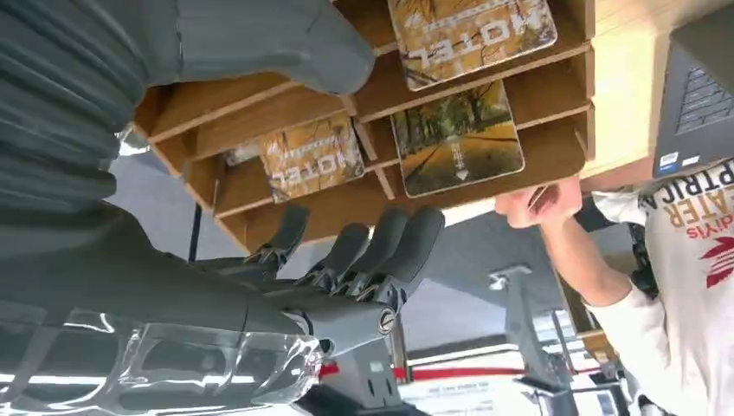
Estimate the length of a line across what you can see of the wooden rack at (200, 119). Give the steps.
Real size: about 20.2 cm
Opposite edges: (160, 159), (592, 56)
Apparent size = sqrt((592 - 160)^2 + (159 - 56)^2) = 444 px
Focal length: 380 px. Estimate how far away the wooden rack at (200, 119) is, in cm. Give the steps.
Depth = focal length * real size / apparent size = 380 * 20.2 / 444 = 17.3 cm
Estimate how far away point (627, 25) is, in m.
0.266
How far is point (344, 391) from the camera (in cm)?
117.3
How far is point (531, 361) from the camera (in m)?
3.017
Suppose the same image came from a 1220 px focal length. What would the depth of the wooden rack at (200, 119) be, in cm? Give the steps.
Depth = focal length * real size / apparent size = 1220 * 20.2 / 444 = 55.5 cm
